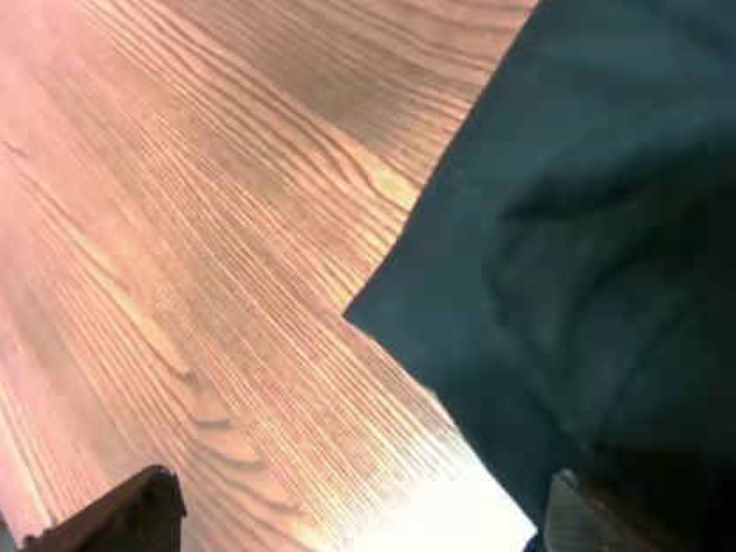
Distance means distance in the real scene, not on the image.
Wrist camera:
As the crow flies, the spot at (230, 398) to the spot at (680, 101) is 24.6 centimetres.
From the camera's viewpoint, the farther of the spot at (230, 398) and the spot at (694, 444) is the spot at (230, 398).
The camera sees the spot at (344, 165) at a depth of 26.7 centimetres.
